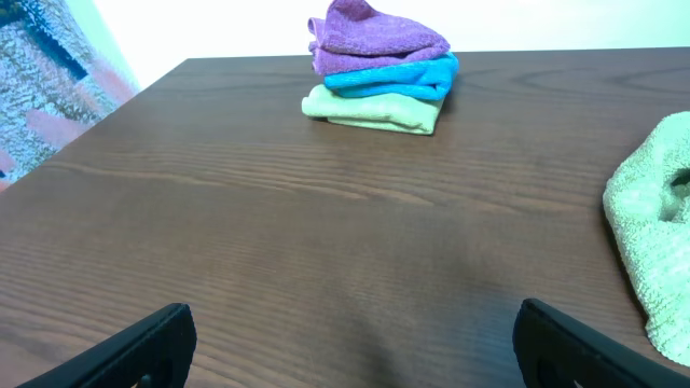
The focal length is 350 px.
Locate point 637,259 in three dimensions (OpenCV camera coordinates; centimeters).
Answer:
(19.3, 4.3, 23.0)

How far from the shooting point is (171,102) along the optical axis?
54.5 centimetres

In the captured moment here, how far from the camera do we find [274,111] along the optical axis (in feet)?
1.571

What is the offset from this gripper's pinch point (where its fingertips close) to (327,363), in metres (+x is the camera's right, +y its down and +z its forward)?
(-0.012, 0.076, 0.131)

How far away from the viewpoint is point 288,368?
0.746 ft

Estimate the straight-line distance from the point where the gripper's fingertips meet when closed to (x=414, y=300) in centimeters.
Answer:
16.9

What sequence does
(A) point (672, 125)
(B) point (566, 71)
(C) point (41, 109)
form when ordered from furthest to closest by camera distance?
(C) point (41, 109) → (B) point (566, 71) → (A) point (672, 125)

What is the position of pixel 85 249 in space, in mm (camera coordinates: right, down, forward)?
(-249, 52, 330)

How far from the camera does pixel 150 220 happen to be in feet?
1.144

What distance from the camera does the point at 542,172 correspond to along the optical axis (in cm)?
32.8

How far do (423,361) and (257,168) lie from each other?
26.1 centimetres

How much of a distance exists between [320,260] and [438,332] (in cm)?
10.6

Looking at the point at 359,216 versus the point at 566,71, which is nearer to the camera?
the point at 359,216

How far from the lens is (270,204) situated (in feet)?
1.128

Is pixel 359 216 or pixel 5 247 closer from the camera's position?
pixel 359 216

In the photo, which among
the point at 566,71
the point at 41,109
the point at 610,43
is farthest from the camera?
the point at 41,109

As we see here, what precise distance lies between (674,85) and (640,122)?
10.0 centimetres

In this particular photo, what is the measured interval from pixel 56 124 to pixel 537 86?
84.2cm

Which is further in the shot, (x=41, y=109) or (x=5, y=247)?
(x=41, y=109)

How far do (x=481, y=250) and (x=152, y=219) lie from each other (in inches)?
12.24

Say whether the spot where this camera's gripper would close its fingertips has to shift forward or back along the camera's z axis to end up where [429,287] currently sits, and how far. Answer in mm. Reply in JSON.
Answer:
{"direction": "forward", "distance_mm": 161}

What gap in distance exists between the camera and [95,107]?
737mm

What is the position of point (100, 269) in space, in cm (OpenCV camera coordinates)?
(-22.0, 6.7, 30.9)

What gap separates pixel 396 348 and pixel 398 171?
0.586 ft

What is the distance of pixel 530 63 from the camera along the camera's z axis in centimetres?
49.1

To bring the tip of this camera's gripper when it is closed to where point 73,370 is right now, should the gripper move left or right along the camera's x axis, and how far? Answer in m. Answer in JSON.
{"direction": "left", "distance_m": 0.048}

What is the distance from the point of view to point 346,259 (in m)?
0.285
